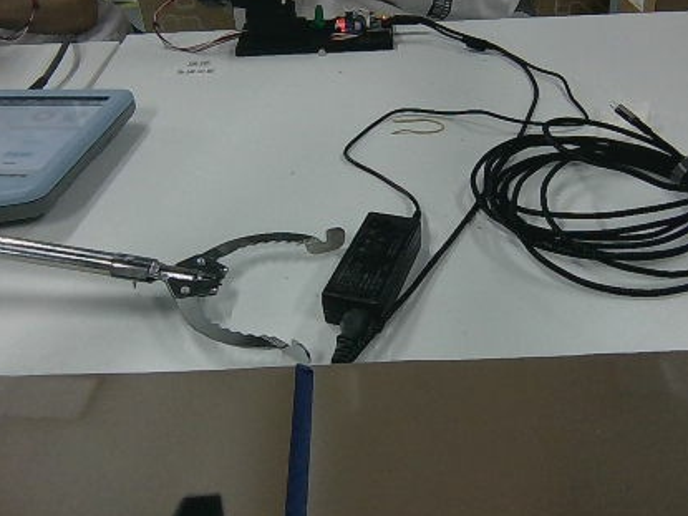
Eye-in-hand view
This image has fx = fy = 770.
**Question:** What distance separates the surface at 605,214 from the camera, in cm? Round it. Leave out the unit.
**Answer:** 62

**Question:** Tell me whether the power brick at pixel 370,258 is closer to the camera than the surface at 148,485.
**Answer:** no

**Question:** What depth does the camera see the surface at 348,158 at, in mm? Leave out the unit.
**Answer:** 749

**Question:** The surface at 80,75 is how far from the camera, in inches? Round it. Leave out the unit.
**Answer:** 37

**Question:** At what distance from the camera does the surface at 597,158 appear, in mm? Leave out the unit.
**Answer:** 699

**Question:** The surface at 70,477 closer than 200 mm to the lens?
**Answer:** no

